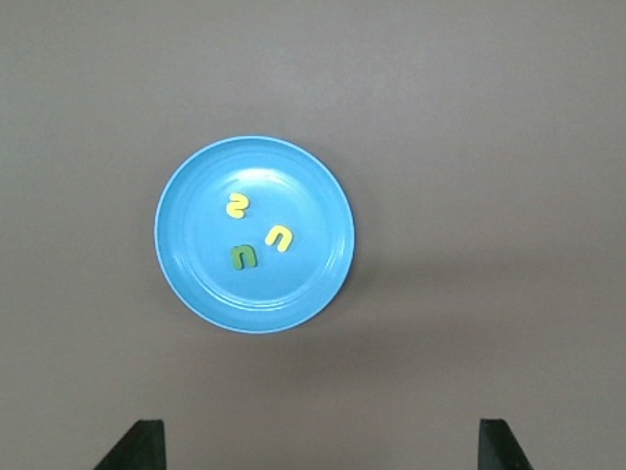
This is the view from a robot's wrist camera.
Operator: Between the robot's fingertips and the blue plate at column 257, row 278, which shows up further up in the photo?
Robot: the blue plate at column 257, row 278
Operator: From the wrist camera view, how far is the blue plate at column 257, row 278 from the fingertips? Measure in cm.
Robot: approx. 39.5 centimetres
